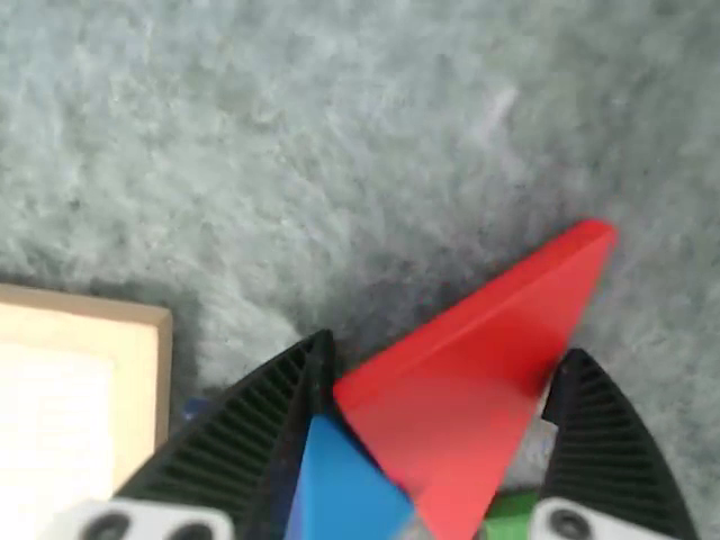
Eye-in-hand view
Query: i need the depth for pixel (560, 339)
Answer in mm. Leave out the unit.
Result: 110
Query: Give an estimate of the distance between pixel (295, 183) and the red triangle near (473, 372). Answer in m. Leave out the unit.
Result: 0.055
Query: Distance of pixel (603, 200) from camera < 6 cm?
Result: no
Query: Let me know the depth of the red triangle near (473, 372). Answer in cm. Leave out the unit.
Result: 10.7
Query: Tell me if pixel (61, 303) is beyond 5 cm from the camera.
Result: yes
